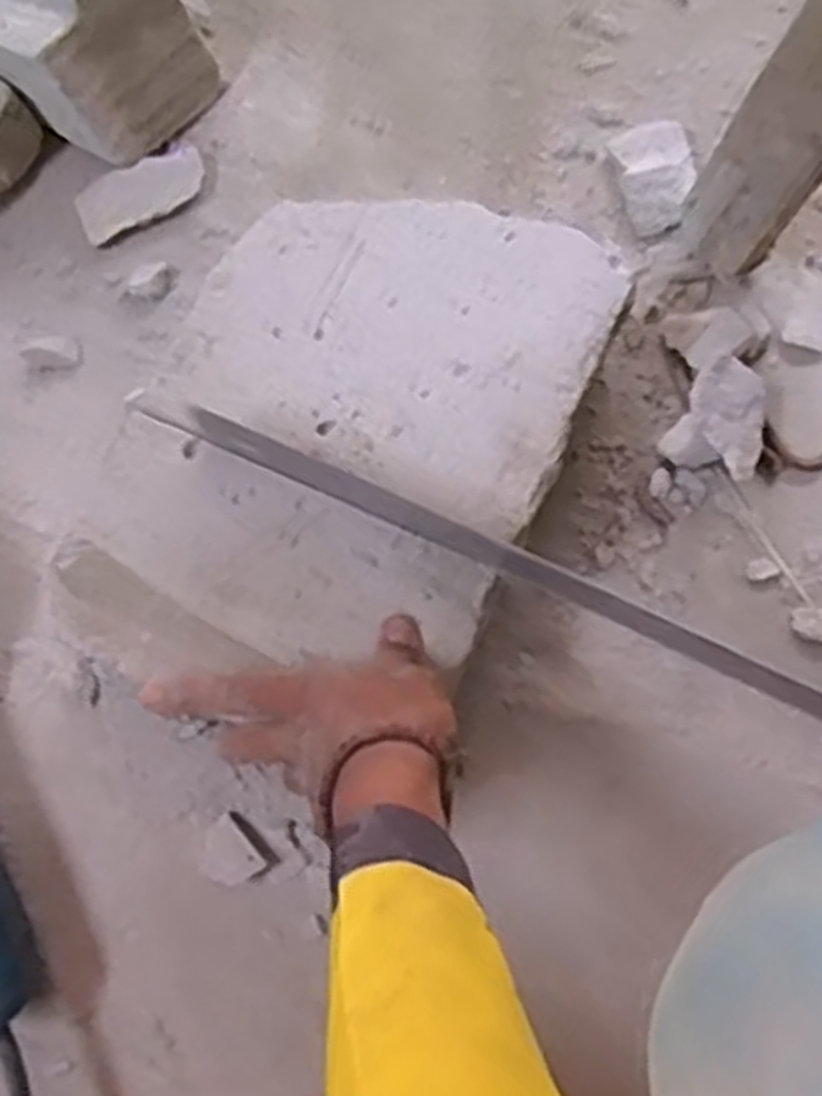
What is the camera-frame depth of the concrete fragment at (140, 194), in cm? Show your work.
Edges: (79, 223), (206, 164)
Physical span parallel to the image plane: about 8.7 cm
Span in pixels = sqrt((206 - 79)^2 + (223 - 164)^2) = 140 px
Focal length: about 1090 px
Depth = focal length * physical span / span in pixels = 1090 * 8.7 / 140 = 67.7 cm
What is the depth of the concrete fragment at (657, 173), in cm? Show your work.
Edges: (640, 124), (672, 229)
Physical span parallel to the image plane: about 6.9 cm
Span in pixels = sqrt((672 - 640)^2 + (229 - 124)^2) = 110 px
Depth = focal length * physical span / span in pixels = 1090 * 6.9 / 110 = 68.4 cm
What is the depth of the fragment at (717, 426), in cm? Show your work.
Edges: (736, 358), (676, 468)
Physical span parallel to the image plane: about 7.2 cm
Span in pixels = sqrt((736 - 676)^2 + (468 - 358)^2) = 125 px
Depth = focal length * physical span / span in pixels = 1090 * 7.2 / 125 = 62.8 cm
